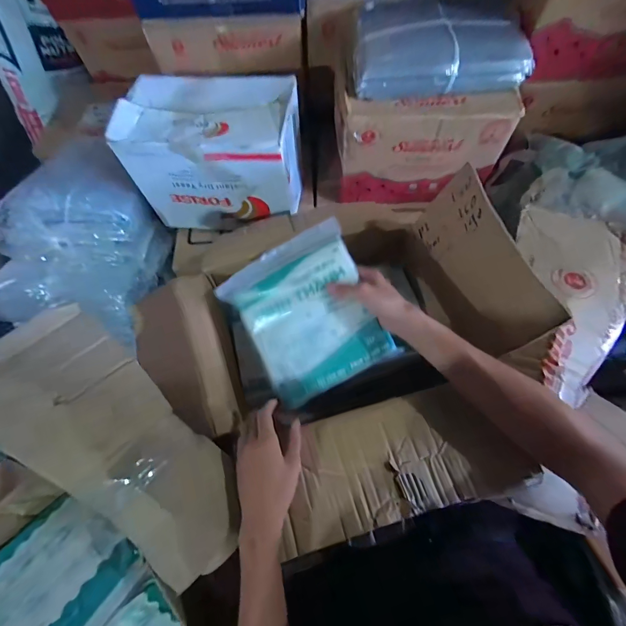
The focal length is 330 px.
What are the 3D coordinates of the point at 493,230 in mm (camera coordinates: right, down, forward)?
(250, -114, 459)

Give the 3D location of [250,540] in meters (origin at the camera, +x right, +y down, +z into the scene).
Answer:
(-0.071, 0.260, 0.379)

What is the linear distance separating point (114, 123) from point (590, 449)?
0.879 meters

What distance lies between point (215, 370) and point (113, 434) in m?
0.159

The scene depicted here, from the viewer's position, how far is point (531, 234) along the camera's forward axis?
0.517 m

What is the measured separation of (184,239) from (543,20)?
88.1cm

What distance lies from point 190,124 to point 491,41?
1.941ft

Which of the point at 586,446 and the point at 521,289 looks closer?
the point at 586,446

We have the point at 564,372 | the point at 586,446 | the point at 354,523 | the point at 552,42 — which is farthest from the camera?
the point at 552,42

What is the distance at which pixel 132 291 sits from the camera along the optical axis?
2.426ft

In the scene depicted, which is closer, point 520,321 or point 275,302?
point 520,321

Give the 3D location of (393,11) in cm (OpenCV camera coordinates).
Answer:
(16.3, -61.0, 67.1)

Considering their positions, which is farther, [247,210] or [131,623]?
[247,210]

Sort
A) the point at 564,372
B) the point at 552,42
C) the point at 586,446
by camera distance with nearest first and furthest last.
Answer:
the point at 586,446
the point at 564,372
the point at 552,42

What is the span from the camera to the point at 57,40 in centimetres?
104.8

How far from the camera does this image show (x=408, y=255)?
0.650 metres

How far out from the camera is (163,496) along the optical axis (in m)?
0.395

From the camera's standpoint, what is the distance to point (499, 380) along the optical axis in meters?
0.414

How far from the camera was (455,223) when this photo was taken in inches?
20.45

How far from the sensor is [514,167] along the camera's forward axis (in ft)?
2.800

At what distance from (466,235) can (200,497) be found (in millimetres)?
517

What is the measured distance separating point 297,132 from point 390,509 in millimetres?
741

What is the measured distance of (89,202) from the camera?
2.322ft
